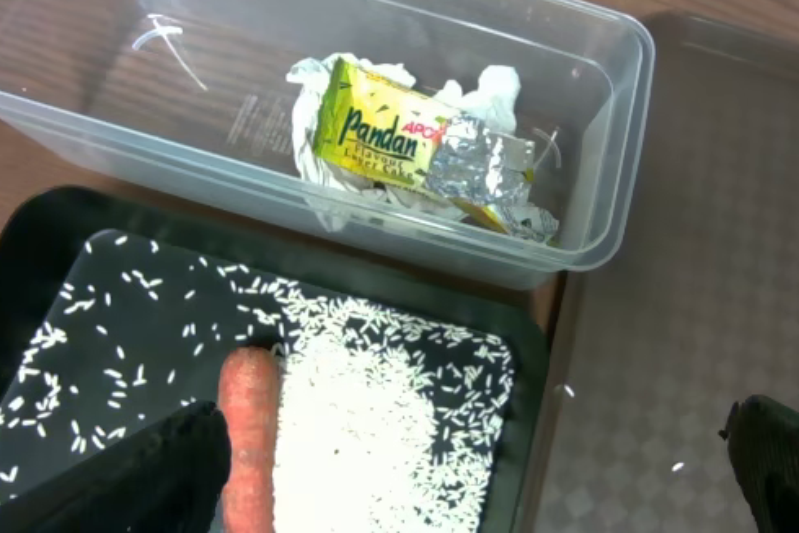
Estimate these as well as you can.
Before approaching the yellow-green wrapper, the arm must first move forty-nine millimetres left and five millimetres up.
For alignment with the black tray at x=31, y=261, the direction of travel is left.
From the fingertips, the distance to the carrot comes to one hundred ninety-three millimetres.
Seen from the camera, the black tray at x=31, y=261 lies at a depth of two hundred sixty-four millimetres.
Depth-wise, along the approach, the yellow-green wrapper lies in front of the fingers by two hundred seven millimetres.
